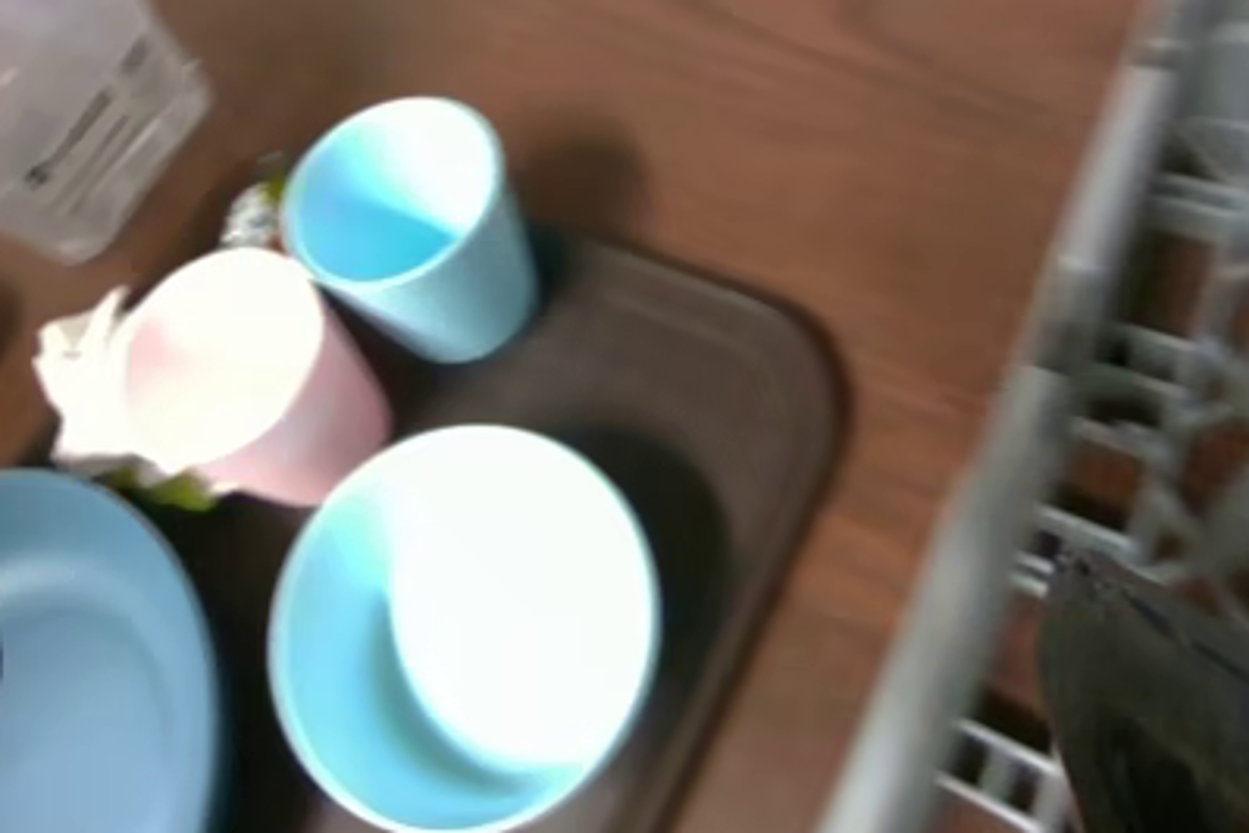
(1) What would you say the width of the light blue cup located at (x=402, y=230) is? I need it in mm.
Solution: 73mm.
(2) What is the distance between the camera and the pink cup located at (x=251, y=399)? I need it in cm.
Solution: 33cm.
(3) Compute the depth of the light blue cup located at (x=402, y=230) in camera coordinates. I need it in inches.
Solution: 15in.
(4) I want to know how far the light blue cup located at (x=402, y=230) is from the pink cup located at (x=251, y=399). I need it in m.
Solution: 0.09m.
